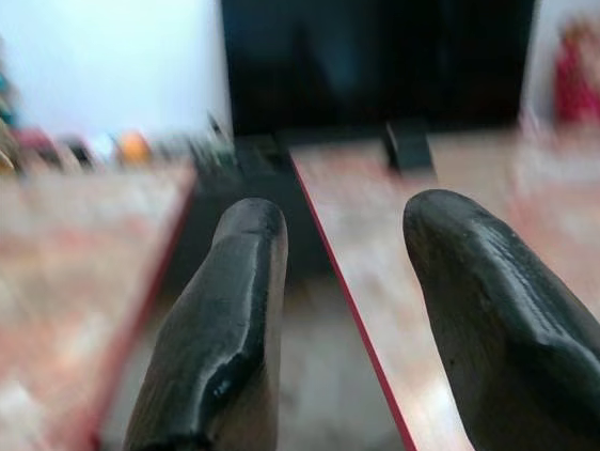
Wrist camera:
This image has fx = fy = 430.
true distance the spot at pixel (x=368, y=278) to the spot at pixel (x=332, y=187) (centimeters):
33
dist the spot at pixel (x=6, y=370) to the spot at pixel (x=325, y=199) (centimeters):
49
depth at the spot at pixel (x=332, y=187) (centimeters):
77
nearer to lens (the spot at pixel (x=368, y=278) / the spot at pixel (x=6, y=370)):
spot at pixel (x=6, y=370)
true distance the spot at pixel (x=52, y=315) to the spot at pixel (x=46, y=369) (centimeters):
9
